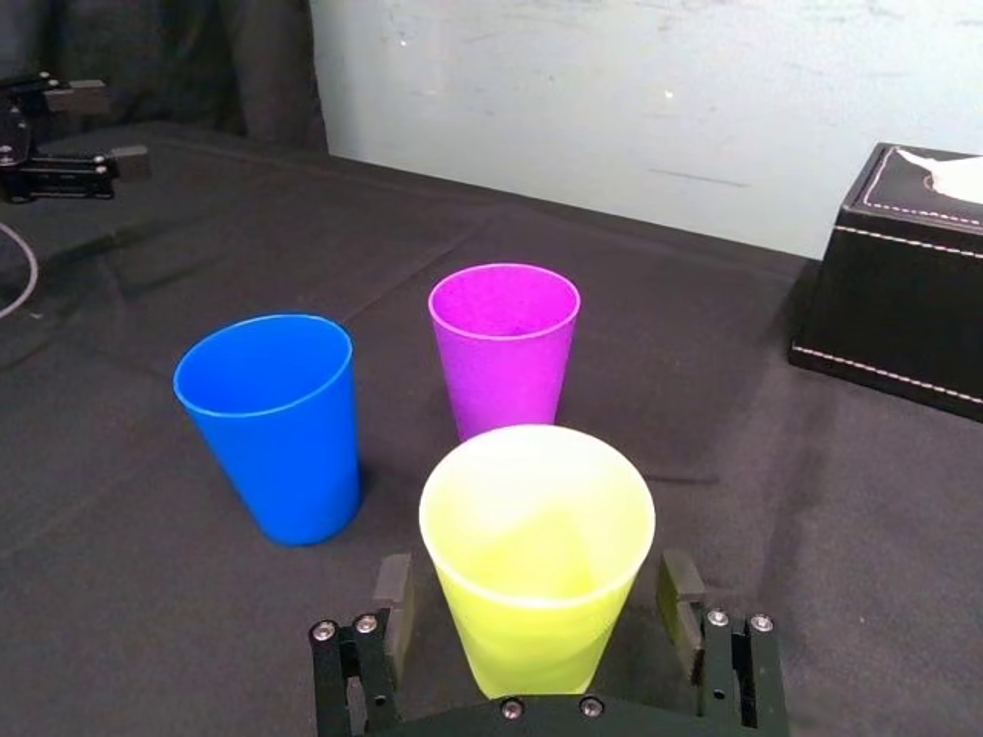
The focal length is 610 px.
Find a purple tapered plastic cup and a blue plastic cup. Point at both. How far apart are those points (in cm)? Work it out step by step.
Purple tapered plastic cup: pixel (503, 318), depth ≈ 29.6 cm
Blue plastic cup: pixel (264, 387), depth ≈ 25.8 cm
Difference in the image plane ≈ 10.7 cm
Depth difference = 29.6 − 25.8 = 3.8 cm
Distance = √(difference in the image plane² + depth difference²) = √(10.7² + 3.8²) = 11.4 cm
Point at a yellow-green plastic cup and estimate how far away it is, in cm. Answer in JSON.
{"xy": [538, 515], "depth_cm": 20.0}
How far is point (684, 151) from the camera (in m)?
0.719
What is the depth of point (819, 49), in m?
0.596
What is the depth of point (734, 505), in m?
0.269
